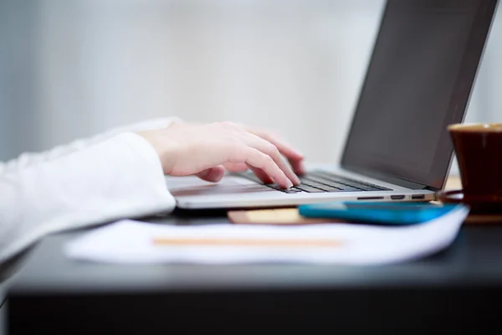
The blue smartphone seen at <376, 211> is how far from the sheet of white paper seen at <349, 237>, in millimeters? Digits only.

60

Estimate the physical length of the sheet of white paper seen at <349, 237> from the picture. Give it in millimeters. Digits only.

252

